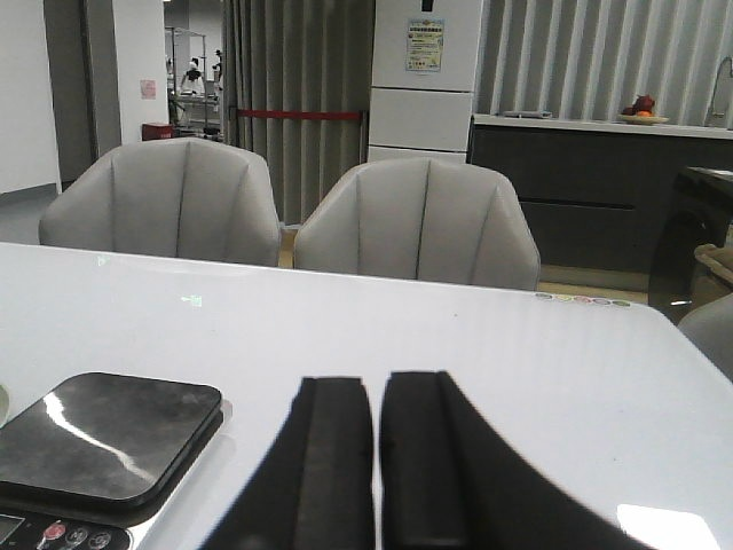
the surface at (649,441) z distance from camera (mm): 501
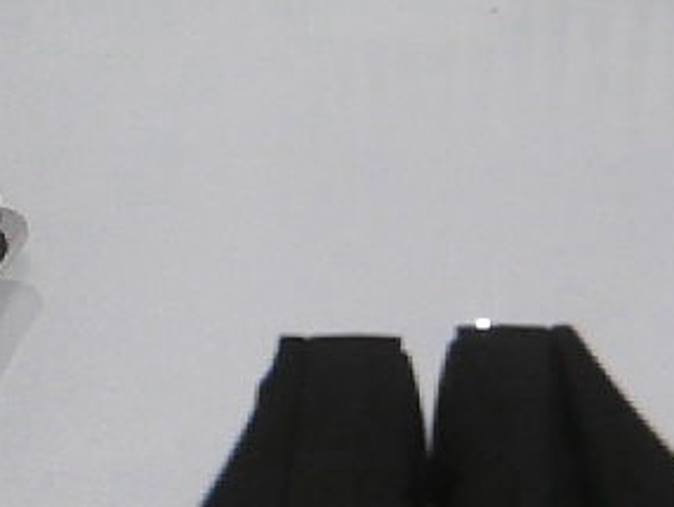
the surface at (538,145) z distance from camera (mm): 574
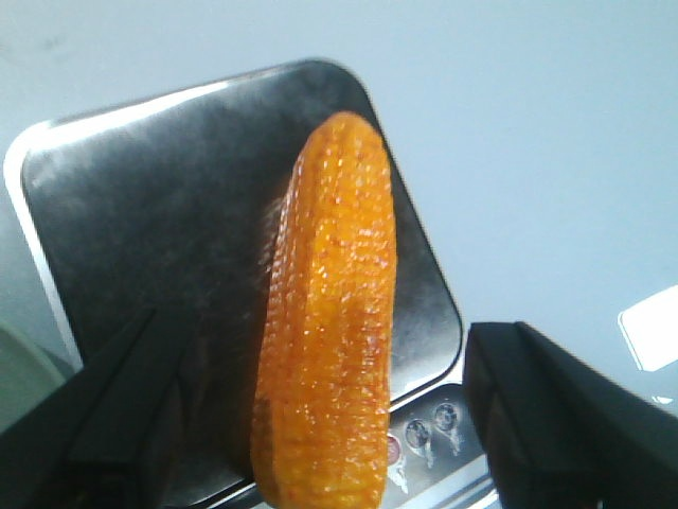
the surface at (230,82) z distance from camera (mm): 212
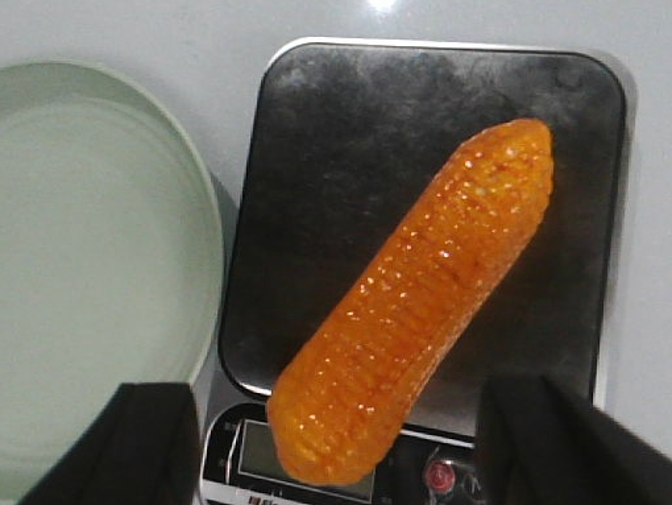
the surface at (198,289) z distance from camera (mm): 283
